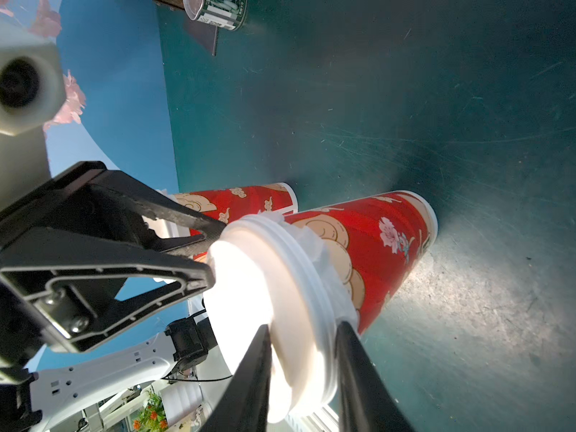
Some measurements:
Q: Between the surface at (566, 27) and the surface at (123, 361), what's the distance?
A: approx. 0.642 m
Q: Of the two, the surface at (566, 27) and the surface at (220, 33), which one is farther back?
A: the surface at (220, 33)
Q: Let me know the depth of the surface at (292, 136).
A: approx. 0.319 m
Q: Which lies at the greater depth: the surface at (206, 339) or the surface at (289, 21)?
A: the surface at (206, 339)
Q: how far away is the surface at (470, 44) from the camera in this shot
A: approx. 0.165 m
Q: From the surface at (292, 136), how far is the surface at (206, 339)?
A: approx. 0.459 m
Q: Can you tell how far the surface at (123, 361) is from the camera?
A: approx. 0.443 m
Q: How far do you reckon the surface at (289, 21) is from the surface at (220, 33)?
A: approx. 0.179 m
